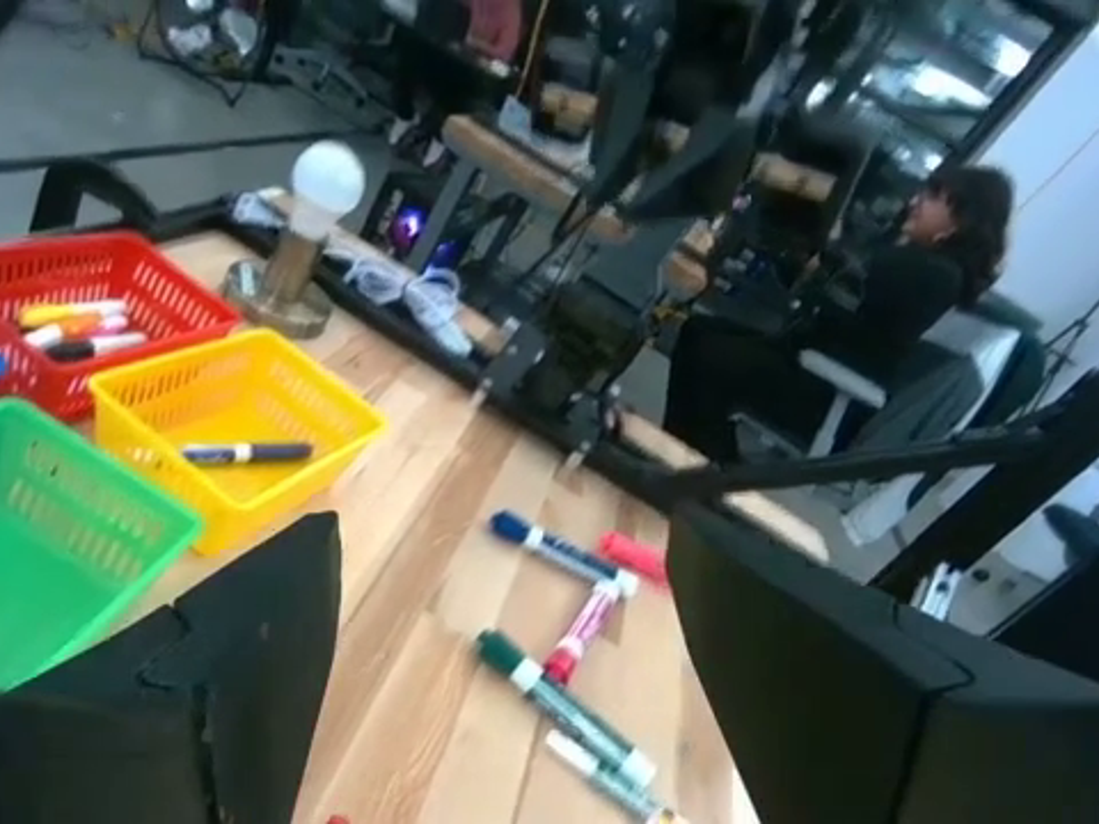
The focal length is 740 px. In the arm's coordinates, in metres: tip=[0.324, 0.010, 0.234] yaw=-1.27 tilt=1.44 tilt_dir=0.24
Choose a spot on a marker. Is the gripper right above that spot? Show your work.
Marker: at (580, 722)
Going straight down, the gripper lands: below the picture
Offset right in the picture: about 0.179 m
Offset up in the picture: about 0.200 m
Picture right, in the arm's axes = (cos(yaw), sin(yaw)) = (cos(-1.27), sin(-1.27)) = (0.296, -0.955)
Picture up, in the arm's axes = (-sin(yaw), cos(yaw)) = (0.955, 0.296)
Move = offset right * picture right + offset up * picture up = 0.179 * (0.296, -0.955) + 0.200 * (0.955, 0.296) = (0.244, -0.112) m
New position = tip + move = (0.324, 0.010) + (0.244, -0.112) = (0.568, -0.102) m
Length of the move = sqrt(0.244^2 + (-0.112)^2) = 0.268 m
Lined up (within 0.02 m)? 0.268 >= 0.02, so no
